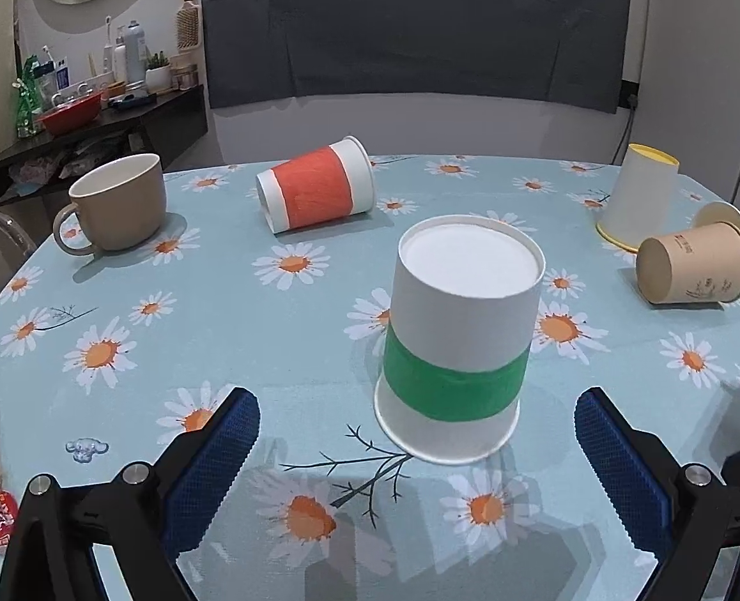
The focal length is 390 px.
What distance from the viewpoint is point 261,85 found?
879 mm

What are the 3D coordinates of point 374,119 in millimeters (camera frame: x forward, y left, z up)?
(947, -3, 469)

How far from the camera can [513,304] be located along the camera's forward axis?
121 millimetres

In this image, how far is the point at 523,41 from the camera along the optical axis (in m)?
0.80

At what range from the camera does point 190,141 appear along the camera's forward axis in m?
0.85

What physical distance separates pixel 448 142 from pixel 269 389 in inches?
37.66

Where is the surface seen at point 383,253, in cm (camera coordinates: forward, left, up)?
(30.6, -1.1, 3.7)

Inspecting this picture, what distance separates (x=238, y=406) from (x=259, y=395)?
10.1 cm

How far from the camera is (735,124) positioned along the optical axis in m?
0.53

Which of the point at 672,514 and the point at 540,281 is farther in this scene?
the point at 540,281

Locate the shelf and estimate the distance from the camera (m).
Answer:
(97, 121), 0.673 m

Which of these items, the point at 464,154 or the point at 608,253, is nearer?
the point at 608,253

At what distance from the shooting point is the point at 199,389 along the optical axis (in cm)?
20.1

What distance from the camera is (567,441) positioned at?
16.8 cm

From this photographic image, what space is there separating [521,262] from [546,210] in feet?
0.92

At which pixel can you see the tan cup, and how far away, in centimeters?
(694, 265), 21.0 centimeters

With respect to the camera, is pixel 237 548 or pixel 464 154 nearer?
pixel 237 548

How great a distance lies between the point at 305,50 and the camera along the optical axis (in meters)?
0.83

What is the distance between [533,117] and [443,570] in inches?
43.45
